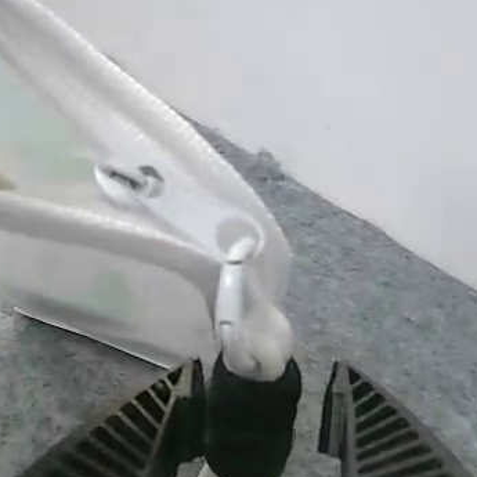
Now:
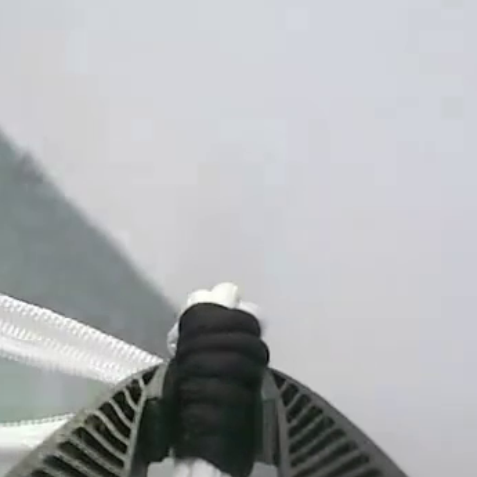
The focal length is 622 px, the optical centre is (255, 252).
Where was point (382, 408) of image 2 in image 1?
out of view
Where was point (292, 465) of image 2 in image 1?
on the gripper
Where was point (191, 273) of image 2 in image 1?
out of view
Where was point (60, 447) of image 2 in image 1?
on the gripper
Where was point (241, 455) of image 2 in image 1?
on the gripper
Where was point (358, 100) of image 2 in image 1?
out of view
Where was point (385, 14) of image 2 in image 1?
out of view
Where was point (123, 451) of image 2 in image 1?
on the gripper
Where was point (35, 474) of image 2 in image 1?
on the gripper
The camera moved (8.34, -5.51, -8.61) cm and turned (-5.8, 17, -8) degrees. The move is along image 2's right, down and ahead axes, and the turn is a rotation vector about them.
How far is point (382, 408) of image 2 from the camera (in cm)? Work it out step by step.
In image 1: out of view, so can't triangulate
Depth: about 45.7 cm
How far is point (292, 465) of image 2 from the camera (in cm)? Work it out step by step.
In image 1: it moves with the camera, so can't triangulate
Depth: about 9.7 cm
